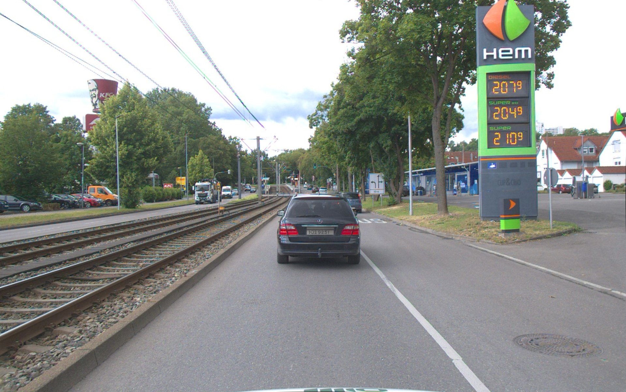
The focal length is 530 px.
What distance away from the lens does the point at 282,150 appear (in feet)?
198

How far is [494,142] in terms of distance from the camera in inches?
761

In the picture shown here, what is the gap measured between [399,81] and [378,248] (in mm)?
10760

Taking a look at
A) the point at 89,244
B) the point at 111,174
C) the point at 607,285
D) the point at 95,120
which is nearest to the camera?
the point at 607,285

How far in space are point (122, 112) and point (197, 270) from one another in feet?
150

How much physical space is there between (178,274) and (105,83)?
198 ft

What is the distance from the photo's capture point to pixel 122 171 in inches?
2012

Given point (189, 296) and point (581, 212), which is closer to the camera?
point (189, 296)

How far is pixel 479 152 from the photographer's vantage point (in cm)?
1945

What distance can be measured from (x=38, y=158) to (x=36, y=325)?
4410 cm

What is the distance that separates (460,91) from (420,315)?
2150 centimetres

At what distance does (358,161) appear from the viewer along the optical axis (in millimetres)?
54451

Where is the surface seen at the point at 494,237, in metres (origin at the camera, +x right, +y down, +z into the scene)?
(5.36, 1.30, 15.97)

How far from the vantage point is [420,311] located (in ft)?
22.9

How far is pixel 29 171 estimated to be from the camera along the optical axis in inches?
1766

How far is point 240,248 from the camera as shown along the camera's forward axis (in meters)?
14.2

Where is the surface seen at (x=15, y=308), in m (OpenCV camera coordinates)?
(-4.04, 1.47, 7.02)

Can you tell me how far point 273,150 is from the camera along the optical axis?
61245mm

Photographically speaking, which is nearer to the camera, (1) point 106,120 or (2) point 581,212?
(2) point 581,212

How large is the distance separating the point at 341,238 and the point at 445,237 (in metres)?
8.61

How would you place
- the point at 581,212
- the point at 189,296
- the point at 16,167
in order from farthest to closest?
the point at 16,167 → the point at 581,212 → the point at 189,296

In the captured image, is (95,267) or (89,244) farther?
(89,244)

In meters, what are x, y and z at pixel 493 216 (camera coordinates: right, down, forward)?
(6.39, 0.82, 19.19)
